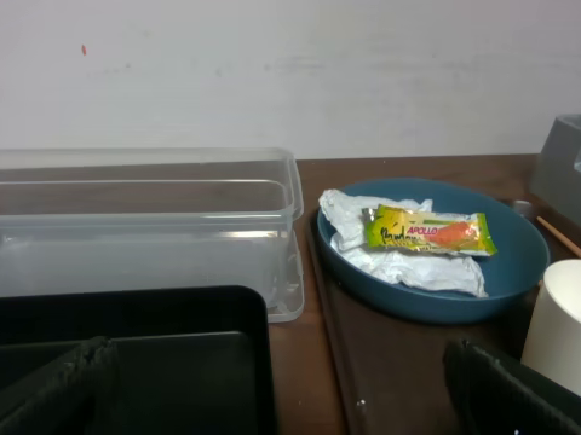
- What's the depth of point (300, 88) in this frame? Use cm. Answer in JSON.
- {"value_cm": 56}
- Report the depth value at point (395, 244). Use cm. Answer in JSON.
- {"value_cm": 37}
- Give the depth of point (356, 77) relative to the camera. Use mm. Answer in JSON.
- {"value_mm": 568}
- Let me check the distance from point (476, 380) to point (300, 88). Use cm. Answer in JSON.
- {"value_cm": 53}
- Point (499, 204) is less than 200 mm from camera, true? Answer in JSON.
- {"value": false}
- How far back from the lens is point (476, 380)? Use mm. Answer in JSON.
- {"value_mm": 82}
